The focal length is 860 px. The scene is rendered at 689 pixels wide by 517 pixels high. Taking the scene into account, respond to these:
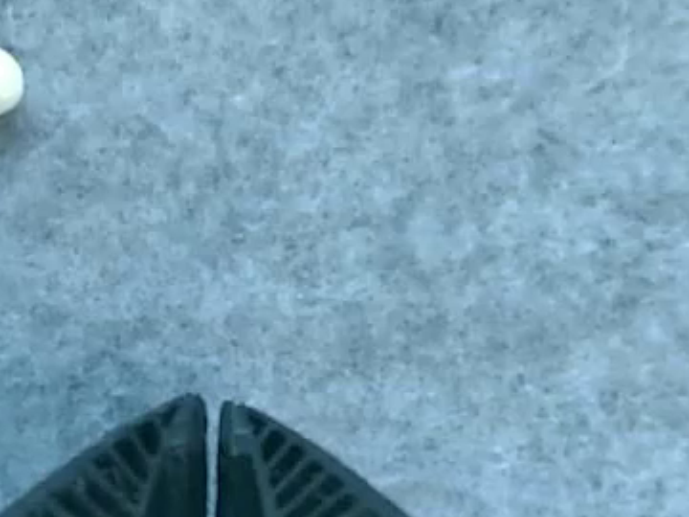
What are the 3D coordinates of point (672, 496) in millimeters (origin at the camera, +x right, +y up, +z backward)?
(49, -36, -137)

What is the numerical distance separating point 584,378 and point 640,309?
1.4cm

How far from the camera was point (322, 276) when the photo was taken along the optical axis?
0.141 m

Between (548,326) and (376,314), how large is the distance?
0.089ft

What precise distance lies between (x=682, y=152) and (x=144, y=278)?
9.0 cm

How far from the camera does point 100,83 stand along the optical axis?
0.477ft

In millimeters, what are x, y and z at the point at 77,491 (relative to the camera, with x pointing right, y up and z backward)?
(-33, -28, -103)

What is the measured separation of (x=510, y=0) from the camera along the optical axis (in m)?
0.150

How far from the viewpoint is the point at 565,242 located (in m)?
0.143

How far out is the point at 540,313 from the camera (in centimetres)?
14.1

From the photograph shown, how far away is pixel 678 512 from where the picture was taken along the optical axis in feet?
0.447

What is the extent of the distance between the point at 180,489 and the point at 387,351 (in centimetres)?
4.2

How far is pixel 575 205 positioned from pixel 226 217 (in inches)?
2.23

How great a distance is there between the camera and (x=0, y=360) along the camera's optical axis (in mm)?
137

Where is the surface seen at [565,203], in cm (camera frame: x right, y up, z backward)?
(3.6, 0.9, -14.4)

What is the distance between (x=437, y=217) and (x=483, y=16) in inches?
1.41

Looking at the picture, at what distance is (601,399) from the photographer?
0.139m

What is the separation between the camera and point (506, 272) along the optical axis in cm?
14.2
